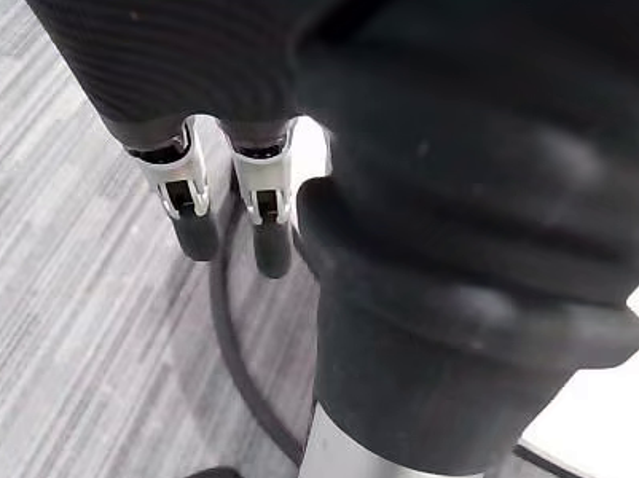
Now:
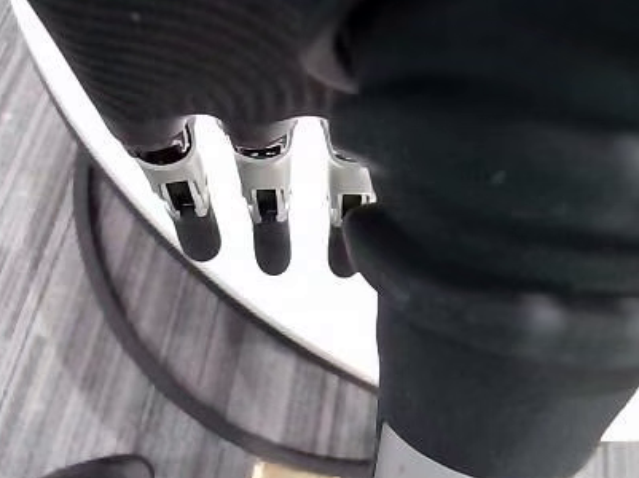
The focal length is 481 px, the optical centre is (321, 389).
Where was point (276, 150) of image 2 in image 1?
on the gripper
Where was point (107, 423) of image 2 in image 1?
[211, 447]
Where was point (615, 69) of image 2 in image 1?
on the gripper
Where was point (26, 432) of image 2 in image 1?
[143, 446]
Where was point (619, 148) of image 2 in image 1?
on the gripper
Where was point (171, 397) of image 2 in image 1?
[269, 432]
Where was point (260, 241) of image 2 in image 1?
on the gripper
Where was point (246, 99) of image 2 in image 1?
on the gripper
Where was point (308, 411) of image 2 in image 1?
hidden
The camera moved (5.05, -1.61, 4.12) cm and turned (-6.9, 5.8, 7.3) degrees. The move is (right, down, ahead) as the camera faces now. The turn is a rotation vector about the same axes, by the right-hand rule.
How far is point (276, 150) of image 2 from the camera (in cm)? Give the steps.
Match in image 1: it moves with the camera, so can't triangulate
Depth by eye ≈ 14.0 cm
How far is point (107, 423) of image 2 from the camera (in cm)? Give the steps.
Match in image 1: (211, 447)
Lens distortion: small
With the camera's turn undone = (211, 447) rotated by (6.9, -5.8, -7.3) degrees = (165, 407)
Parallax in x = 165 - 107 = 58 px
Pixels from centre = 165 - 321 = -156 px
Depth = (focal length × move right - pixels from centre × move ahead) / parallax = (481 × 5.05 - (-156) × 4.12) / 58 = (2429.05 - (-642.72)) / 58 = 3071.77 / 58 = 53.0 cm
